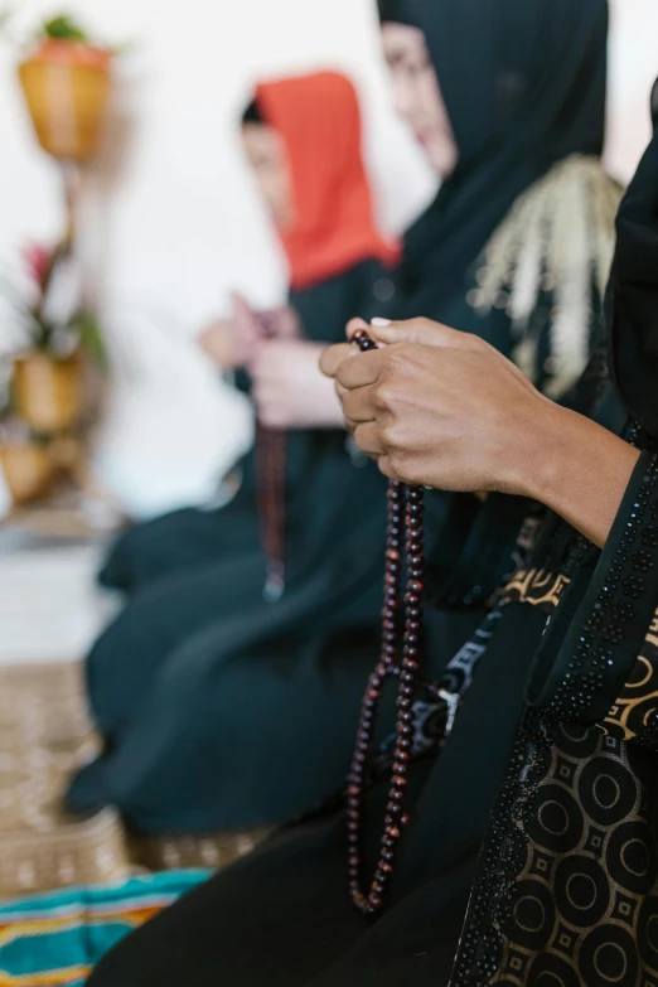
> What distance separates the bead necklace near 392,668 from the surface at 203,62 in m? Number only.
1.6
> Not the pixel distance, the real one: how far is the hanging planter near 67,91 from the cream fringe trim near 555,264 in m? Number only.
1.1
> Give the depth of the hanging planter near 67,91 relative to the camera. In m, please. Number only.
2.2
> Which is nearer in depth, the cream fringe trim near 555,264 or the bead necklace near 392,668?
bead necklace
